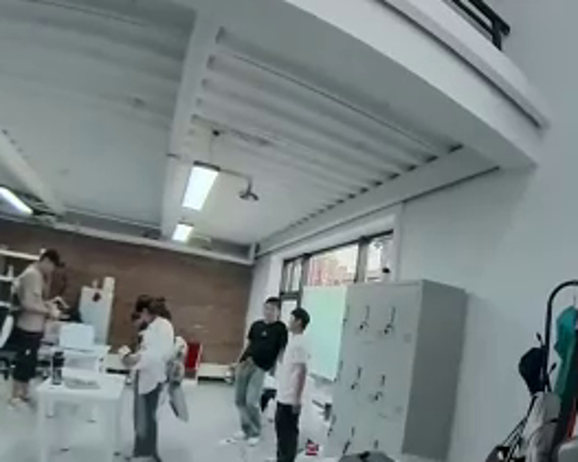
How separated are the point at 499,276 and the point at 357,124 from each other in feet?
4.874

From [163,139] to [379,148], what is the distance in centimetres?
198.4

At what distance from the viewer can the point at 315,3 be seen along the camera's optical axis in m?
1.294

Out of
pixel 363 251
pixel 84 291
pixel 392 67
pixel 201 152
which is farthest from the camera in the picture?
pixel 84 291

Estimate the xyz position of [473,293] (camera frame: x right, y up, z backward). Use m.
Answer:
(1.242, -0.402, -1.986)

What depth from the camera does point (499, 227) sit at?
6.322 feet

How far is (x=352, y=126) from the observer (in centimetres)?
246.9

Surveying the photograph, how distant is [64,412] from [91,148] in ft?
9.835

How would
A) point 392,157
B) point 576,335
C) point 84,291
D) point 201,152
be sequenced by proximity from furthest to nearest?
point 84,291
point 201,152
point 392,157
point 576,335

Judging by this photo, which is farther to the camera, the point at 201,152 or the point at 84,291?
the point at 84,291

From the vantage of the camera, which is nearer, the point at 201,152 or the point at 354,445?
the point at 354,445

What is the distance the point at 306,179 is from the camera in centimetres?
352.2

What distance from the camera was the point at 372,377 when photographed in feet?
6.780

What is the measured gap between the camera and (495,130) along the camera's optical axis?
1645 millimetres

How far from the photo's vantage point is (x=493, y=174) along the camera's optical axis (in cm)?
208.9

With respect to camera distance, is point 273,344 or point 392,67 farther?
point 273,344

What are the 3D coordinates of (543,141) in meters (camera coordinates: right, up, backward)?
(1.601, 0.646, -1.761)

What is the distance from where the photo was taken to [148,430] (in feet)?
8.541

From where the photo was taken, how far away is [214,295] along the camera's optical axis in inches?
210.22

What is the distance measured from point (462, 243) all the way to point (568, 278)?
85.9 centimetres

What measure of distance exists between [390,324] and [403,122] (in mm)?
1439

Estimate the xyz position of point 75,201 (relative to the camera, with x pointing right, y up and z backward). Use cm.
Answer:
(-358.1, 57.8, -539.0)

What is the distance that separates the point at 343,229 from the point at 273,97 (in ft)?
6.650
